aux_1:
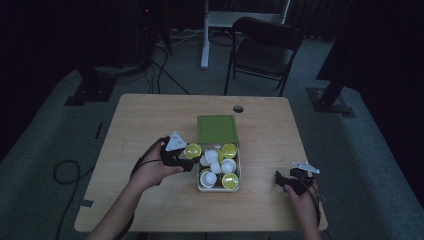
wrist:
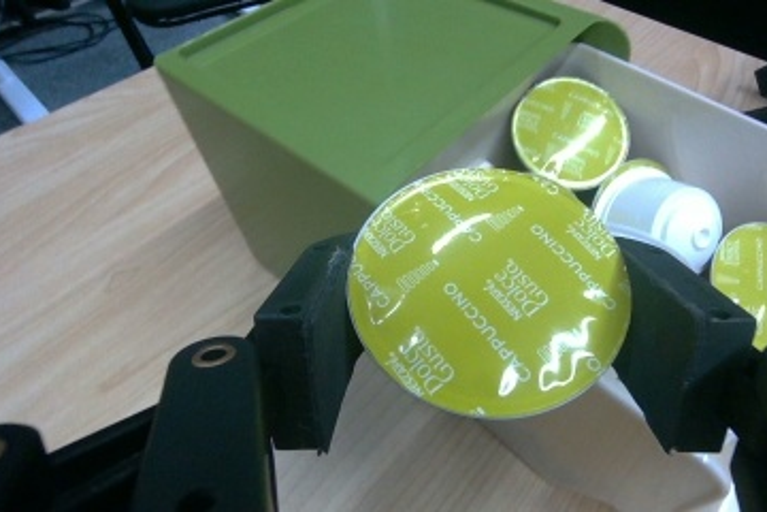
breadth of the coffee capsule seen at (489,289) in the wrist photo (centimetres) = 5.0
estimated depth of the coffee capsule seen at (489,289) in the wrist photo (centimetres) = 7.7
